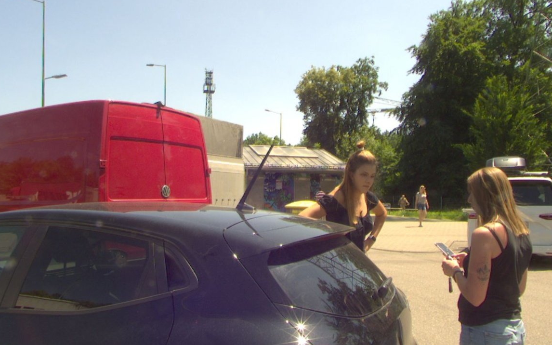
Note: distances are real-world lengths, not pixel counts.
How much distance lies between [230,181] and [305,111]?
188ft

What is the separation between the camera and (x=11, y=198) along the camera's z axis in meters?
5.58

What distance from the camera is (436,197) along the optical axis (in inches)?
2109

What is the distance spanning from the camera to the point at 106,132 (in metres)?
4.89

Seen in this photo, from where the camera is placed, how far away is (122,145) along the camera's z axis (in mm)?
5038

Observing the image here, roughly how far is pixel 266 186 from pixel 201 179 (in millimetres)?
23409

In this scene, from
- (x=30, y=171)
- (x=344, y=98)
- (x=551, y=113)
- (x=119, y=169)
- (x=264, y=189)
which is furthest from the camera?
(x=344, y=98)

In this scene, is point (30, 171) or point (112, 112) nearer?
point (112, 112)

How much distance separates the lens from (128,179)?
199 inches

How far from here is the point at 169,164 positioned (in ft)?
18.3

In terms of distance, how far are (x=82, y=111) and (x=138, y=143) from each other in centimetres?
67

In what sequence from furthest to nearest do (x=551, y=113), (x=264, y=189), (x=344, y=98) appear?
1. (x=344, y=98)
2. (x=551, y=113)
3. (x=264, y=189)

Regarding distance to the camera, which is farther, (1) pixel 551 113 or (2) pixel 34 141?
(1) pixel 551 113

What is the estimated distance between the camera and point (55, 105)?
5.33 m

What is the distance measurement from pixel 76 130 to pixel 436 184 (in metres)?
51.8

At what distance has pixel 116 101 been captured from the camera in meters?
5.06

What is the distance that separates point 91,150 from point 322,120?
6129 centimetres

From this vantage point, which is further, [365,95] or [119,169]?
[365,95]

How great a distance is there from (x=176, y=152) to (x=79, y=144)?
3.72ft

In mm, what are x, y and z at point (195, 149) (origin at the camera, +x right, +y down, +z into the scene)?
(-1044, -282, 6021)

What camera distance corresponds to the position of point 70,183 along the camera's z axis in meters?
4.98

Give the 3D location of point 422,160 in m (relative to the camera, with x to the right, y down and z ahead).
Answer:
(15.81, -1.18, 52.66)

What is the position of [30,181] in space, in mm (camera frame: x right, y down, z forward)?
(-2899, 98, 5397)
